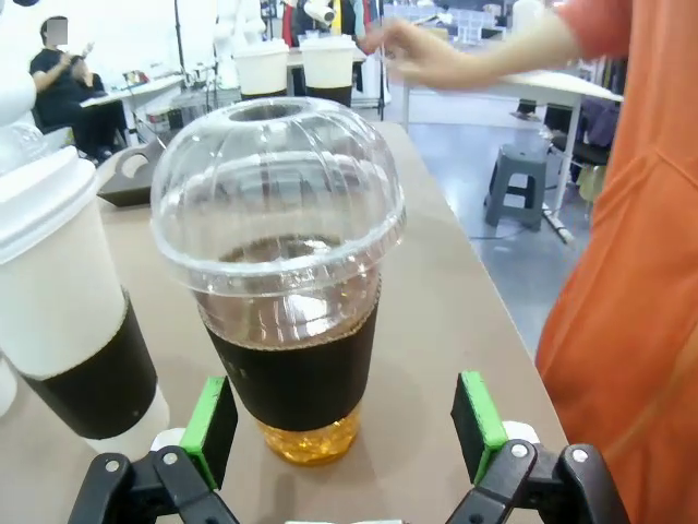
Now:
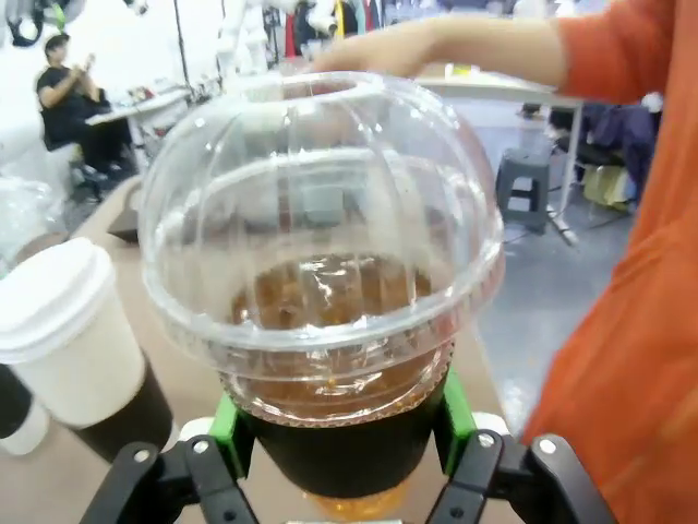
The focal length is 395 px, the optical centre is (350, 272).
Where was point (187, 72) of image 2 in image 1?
[182, 58]
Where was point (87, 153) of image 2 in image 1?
[79, 137]
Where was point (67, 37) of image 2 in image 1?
[64, 19]
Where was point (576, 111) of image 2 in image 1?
[574, 111]
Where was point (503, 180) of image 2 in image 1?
[499, 176]
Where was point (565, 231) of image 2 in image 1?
[560, 230]
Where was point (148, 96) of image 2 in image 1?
[143, 80]
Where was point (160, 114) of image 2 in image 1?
[154, 98]
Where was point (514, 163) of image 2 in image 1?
[510, 159]
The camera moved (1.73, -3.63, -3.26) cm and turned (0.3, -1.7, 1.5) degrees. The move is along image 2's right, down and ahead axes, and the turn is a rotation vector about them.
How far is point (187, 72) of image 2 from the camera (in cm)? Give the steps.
Match in image 1: (182, 58)
Lens distortion: too large to triangulate
Estimated depth ≈ 221.7 cm
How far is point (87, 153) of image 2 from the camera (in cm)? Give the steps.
Match in image 1: (79, 137)
Lens distortion: too large to triangulate
Estimated depth ≈ 243.5 cm
